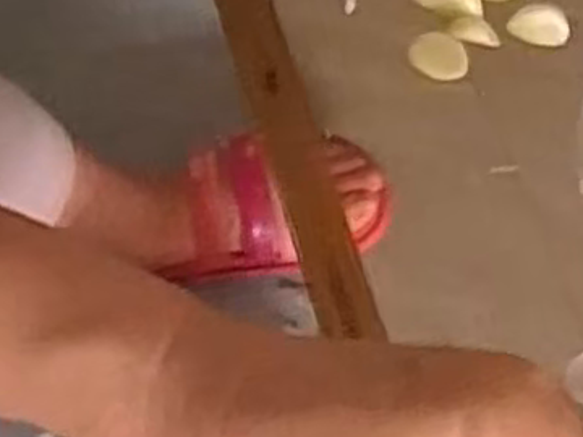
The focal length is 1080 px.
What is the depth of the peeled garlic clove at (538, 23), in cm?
41.8
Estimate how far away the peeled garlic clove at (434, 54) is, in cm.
41.9
